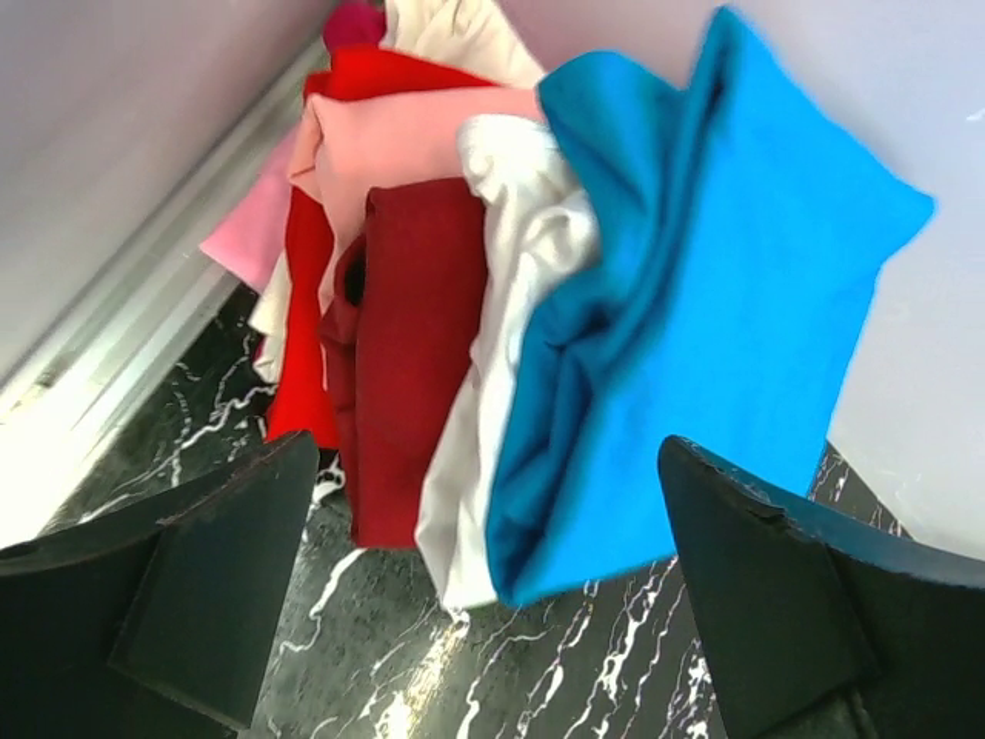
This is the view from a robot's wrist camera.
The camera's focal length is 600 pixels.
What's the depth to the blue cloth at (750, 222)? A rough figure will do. 0.20 m
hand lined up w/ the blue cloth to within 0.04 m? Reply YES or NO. NO
